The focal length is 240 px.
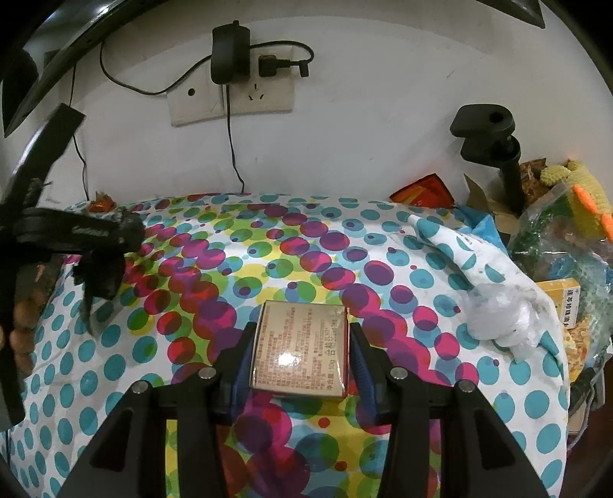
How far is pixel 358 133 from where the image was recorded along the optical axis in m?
0.247

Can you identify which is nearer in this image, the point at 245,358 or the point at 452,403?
the point at 452,403

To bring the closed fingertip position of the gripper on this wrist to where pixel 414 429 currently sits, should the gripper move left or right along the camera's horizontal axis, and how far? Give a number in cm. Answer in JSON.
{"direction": "right", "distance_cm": 2.9}

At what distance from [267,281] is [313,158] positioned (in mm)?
175

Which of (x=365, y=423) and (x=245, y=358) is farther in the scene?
(x=365, y=423)

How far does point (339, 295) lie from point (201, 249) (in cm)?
14.8

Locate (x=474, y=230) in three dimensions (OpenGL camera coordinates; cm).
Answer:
(19.8, 3.9, -21.5)

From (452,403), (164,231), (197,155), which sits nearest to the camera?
(452,403)

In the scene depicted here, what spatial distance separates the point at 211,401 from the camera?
0.061m

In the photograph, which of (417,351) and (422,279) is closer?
(417,351)

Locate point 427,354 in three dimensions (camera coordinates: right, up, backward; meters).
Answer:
(0.087, -0.063, -0.139)

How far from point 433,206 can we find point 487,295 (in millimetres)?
190

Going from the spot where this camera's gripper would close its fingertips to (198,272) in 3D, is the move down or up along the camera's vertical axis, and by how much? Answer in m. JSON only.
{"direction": "up", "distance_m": 0.029}

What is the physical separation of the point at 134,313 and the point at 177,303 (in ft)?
0.154

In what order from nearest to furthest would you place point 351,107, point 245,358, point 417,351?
1. point 245,358
2. point 417,351
3. point 351,107

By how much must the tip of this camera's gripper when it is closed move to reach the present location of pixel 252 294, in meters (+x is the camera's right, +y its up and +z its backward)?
(-0.041, 0.013, -0.056)

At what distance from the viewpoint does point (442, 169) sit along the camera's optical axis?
10.15 inches

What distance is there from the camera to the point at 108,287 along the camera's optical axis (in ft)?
0.480

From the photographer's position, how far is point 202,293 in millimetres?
187

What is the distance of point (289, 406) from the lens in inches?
4.74

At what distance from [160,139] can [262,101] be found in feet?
0.546

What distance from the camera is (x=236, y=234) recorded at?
0.812 ft

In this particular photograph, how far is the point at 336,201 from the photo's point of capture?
295mm

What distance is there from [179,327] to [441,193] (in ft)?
1.103

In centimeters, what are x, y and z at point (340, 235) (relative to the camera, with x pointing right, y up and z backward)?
(3.9, 3.0, -24.1)

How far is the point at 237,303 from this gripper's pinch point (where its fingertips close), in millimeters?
72

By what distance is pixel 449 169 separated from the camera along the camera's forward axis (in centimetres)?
25.5
